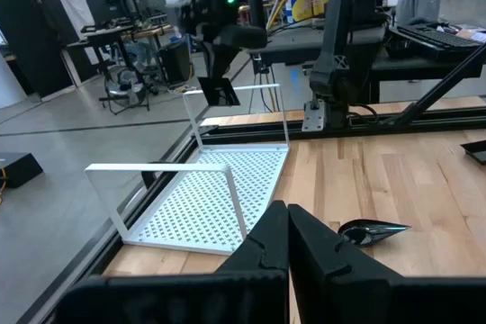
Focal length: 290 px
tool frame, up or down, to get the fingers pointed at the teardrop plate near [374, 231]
down
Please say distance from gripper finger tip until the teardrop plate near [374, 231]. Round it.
0.34 m
